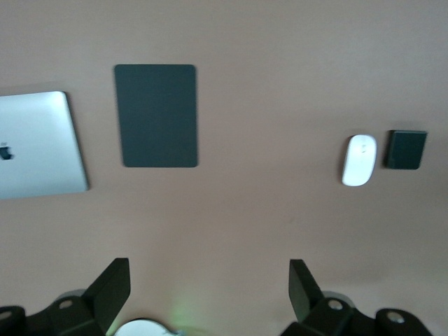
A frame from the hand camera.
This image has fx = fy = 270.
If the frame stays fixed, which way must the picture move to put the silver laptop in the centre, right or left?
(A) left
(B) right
B
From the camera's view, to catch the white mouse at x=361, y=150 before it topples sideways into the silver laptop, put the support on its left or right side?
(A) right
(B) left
B
